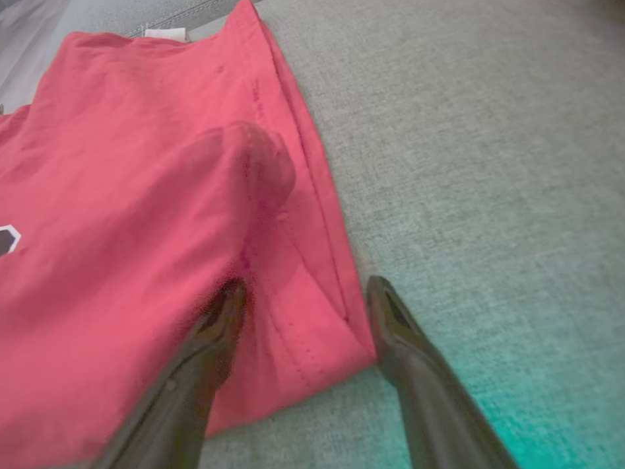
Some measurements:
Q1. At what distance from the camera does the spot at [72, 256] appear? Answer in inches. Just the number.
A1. 3.7

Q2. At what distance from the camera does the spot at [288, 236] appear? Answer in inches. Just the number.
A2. 4.2

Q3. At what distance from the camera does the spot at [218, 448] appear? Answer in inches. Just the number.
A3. 3.3

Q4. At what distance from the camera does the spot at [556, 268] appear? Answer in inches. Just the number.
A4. 3.6

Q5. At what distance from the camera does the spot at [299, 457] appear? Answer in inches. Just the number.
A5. 3.1

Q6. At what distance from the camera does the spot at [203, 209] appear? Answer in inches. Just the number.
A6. 3.6

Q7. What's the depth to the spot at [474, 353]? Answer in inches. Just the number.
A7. 3.3

